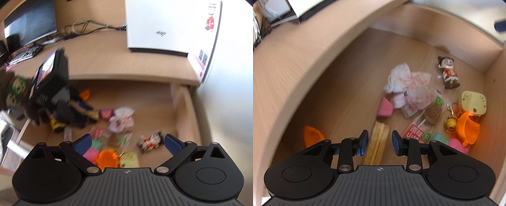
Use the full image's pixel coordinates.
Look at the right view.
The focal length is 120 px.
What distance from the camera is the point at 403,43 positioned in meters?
0.239

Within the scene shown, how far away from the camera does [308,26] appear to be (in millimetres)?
131

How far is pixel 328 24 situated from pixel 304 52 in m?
0.055

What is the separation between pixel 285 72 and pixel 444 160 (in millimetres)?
165

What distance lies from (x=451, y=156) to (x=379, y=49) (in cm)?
23.7

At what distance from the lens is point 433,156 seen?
7.2 centimetres

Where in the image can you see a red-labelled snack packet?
[425, 122]

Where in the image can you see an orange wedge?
(312, 138)

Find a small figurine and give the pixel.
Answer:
(449, 73)

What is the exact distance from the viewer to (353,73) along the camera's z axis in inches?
8.58

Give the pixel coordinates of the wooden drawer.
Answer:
(435, 38)

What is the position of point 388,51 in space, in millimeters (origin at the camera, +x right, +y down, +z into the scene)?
(20, -114, 233)

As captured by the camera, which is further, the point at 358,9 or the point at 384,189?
the point at 358,9

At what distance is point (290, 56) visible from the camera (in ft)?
0.346

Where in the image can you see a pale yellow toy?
(473, 101)

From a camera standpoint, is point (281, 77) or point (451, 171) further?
point (281, 77)

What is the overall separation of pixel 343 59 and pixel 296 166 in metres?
0.235

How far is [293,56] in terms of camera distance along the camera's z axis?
105mm

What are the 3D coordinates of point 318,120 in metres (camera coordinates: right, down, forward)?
(-0.109, 0.028, 0.188)

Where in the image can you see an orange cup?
(467,128)

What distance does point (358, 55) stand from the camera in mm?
237

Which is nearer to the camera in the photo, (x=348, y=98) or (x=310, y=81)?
(x=310, y=81)

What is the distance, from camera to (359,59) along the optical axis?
230 millimetres
